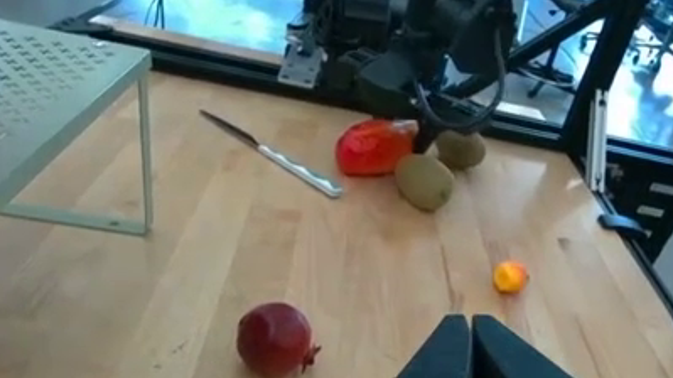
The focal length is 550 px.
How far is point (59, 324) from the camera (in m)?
0.365
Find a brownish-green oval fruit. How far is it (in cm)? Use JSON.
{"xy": [424, 176], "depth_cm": 58.8}
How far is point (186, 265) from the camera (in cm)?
43.9
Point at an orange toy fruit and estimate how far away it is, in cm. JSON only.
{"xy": [510, 274], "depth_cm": 50.3}
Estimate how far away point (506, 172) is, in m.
0.736
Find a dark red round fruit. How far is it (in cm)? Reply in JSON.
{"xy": [274, 345], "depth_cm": 35.0}
